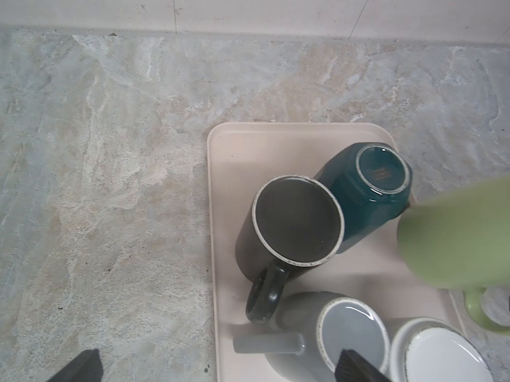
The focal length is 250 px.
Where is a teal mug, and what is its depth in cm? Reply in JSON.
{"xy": [366, 189], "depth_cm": 20.5}
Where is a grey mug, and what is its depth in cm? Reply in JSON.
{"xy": [338, 341], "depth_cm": 17.1}
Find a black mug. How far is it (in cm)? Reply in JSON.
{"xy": [291, 223], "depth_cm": 20.6}
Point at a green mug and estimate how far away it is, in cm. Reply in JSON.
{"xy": [479, 232], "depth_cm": 19.5}
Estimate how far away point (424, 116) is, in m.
0.394
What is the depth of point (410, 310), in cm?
27.8
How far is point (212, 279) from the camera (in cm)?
27.4
